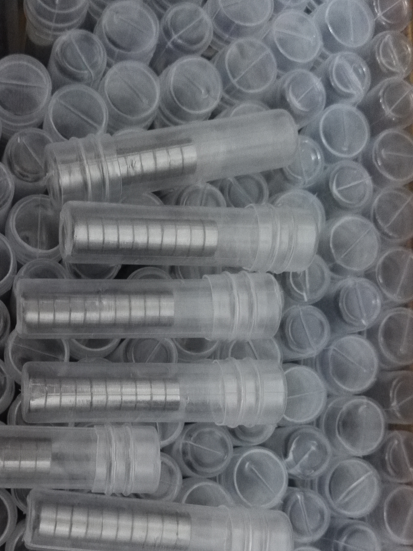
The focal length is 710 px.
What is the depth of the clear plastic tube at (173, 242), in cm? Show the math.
Endpoints: (59, 236), (317, 239)
Actual span ≈ 8.7 cm
Span in pixels = sqrt((317 - 59)^2 + (239 - 236)^2) = 258 px
Distance from the camera = focal length * actual span / span in pixels = 710 * 8.7 / 258 = 23.9 cm
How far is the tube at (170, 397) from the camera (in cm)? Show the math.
Endpoints: (22, 392), (287, 392)
Actual span ≈ 8.7 cm
Span in pixels = 287 - 22 = 265 px
Distance from the camera = focal length * actual span / span in pixels = 710 * 8.7 / 265 = 23.3 cm
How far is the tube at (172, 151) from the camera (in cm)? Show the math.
Endpoints: (46, 176), (298, 140)
Actual span ≈ 8.7 cm
Span in pixels = sqrt((298 - 46)^2 + (176 - 140)^2) = 255 px
Distance from the camera = focal length * actual span / span in pixels = 710 * 8.7 / 255 = 24.2 cm
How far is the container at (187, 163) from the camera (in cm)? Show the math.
Endpoints: (47, 176), (297, 141)
Actual span ≈ 8.6 cm
Span in pixels = sqrt((297 - 47)^2 + (176 - 141)^2) = 252 px
Distance from the camera = focal length * actual span / span in pixels = 710 * 8.6 / 252 = 24.2 cm
